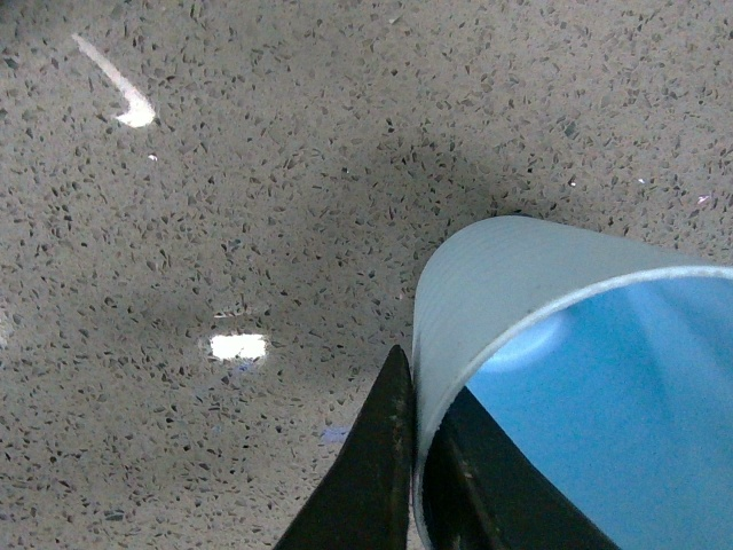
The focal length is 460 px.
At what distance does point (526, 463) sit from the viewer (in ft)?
0.22

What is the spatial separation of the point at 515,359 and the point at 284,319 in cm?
8.2

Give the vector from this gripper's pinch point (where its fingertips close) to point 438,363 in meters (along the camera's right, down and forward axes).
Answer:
(0.002, -0.004, -0.022)

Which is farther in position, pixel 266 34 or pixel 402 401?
pixel 266 34

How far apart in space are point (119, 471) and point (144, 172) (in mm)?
100

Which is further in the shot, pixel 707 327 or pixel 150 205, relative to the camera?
pixel 150 205

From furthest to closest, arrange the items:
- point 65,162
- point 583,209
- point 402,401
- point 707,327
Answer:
point 583,209
point 65,162
point 707,327
point 402,401

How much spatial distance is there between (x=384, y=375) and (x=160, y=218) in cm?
9.7

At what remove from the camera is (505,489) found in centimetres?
6.2

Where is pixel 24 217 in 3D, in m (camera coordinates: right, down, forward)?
(-0.104, -0.020, 0.138)

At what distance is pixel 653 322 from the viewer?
0.395ft

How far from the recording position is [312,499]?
0.06 metres

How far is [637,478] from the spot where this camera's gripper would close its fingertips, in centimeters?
6.4

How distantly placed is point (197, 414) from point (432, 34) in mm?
148

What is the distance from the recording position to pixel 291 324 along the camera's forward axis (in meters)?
0.15

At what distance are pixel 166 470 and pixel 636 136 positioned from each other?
20.1cm

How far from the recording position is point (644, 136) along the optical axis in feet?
0.53

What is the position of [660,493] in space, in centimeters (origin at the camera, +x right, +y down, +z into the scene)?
(6.9, 4.9, 10.5)

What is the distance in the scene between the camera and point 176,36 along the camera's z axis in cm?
13.8

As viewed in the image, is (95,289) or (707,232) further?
(707,232)

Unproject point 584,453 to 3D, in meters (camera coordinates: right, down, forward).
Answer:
(0.059, 0.046, 0.123)

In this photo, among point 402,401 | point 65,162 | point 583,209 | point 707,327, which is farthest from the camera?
point 583,209

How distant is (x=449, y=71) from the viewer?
15.0 cm

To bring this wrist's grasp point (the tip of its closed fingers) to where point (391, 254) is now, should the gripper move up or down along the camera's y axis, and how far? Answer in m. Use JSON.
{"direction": "up", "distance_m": 0.027}

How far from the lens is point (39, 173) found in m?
0.14

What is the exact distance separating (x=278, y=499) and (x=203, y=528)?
2.8 centimetres

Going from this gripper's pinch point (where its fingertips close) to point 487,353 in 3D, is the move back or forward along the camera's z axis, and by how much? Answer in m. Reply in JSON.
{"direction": "back", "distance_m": 0.034}
